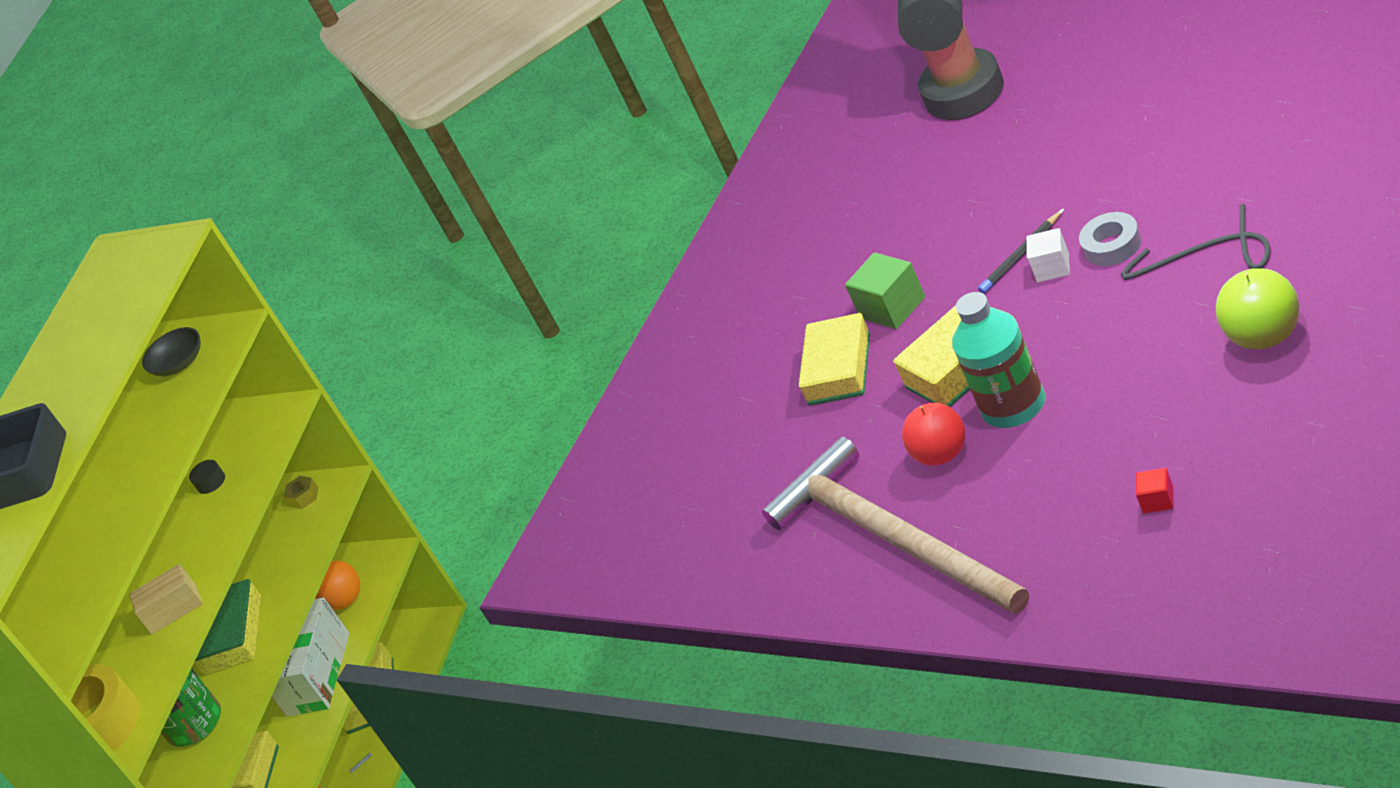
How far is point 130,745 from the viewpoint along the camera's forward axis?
284.1cm

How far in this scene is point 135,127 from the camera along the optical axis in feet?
15.952

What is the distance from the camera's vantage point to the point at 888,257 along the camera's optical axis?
2.562 metres

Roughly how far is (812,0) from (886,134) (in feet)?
4.954

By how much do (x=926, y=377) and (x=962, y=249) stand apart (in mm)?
236

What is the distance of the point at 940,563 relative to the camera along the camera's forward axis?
2.265 metres

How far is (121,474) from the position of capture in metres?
2.972

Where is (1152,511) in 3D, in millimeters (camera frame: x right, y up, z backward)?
(409, -106, -2238)

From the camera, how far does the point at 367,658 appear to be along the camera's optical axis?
324.8 cm

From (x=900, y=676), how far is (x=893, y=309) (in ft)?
2.291

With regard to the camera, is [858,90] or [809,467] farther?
[858,90]

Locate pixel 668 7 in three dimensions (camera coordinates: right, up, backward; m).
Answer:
(-0.056, 0.692, -4.428)

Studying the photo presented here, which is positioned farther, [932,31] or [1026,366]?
[932,31]

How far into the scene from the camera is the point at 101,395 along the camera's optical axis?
283.8cm

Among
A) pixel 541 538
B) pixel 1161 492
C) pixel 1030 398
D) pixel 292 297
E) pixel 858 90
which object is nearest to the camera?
pixel 1161 492

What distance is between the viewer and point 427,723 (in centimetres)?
232.0

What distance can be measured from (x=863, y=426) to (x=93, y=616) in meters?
0.934
